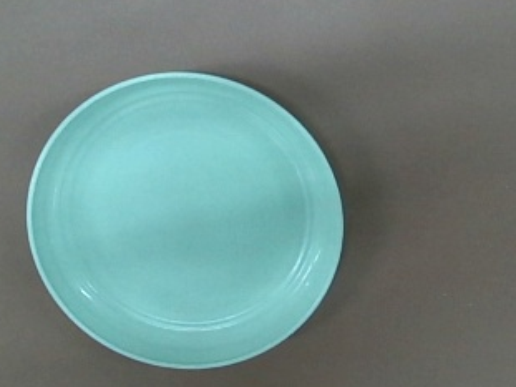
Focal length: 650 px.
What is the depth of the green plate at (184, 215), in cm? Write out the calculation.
Real size: about 19.9 cm
Edges: (27, 220), (342, 220)
Size in the image = 342 - 27 = 315 px
Distance from the camera = focal length * real size / size in the image = 650 * 19.9 / 315 = 41.1 cm
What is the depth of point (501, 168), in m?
0.416
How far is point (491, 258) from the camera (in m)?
0.436
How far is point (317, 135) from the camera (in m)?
0.410
